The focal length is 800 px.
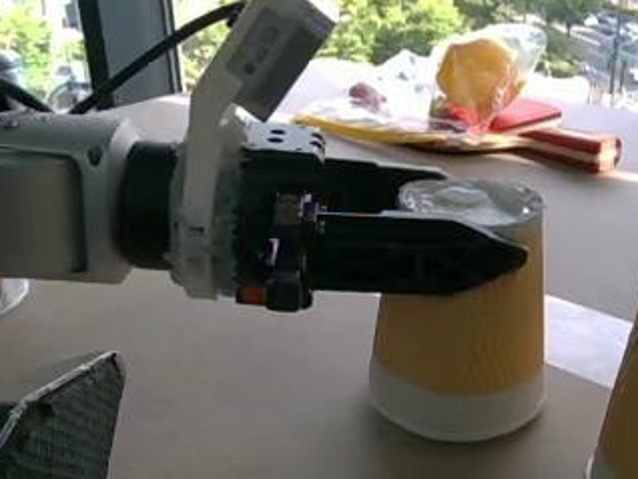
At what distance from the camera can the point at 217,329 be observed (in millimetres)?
401

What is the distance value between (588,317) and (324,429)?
153mm

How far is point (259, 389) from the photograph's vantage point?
0.349 meters

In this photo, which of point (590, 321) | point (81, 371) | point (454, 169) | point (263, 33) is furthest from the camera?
point (454, 169)

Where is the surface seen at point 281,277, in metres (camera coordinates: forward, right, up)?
(0.270, -0.012, -0.014)

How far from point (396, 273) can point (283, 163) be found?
55mm

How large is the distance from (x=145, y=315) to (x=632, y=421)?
0.252 m

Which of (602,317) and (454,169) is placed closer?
(602,317)

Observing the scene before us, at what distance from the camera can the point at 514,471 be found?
28.8 cm

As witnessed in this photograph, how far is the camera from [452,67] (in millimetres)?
670

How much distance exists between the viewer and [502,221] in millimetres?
291

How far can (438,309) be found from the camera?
0.969ft

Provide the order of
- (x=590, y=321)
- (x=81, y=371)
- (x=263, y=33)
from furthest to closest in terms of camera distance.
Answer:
(x=590, y=321) → (x=263, y=33) → (x=81, y=371)

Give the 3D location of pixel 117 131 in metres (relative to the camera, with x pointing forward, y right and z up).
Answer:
(0.290, -0.072, 0.038)

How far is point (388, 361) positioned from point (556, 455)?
7.4 cm

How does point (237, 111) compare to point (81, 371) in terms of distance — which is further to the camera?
point (237, 111)

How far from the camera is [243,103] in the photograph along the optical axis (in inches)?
10.92

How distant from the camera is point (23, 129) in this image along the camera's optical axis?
284 millimetres

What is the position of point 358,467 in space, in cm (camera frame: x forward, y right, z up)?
(29.7, 1.5, -8.8)

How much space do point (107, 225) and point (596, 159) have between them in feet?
1.346

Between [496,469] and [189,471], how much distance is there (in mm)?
116

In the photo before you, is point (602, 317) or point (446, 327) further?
point (602, 317)

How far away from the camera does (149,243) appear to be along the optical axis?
0.295 meters
